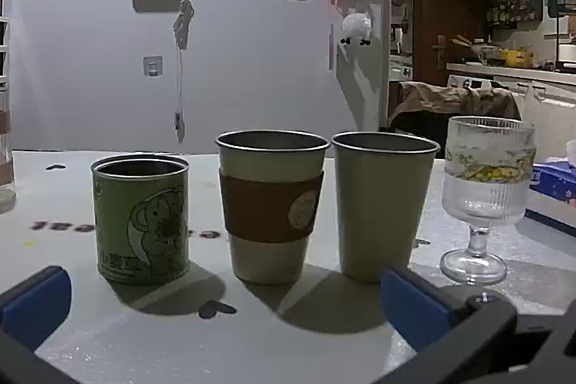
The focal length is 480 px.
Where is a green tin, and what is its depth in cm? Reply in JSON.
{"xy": [141, 219], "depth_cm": 32.7}
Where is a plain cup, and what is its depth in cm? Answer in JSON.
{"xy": [382, 203], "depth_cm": 32.3}
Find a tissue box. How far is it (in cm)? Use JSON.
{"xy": [575, 196], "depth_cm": 39.5}
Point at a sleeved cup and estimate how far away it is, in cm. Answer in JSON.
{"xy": [272, 207], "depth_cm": 32.1}
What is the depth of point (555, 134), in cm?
185.7
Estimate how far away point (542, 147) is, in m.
1.972
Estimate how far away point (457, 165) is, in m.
0.327
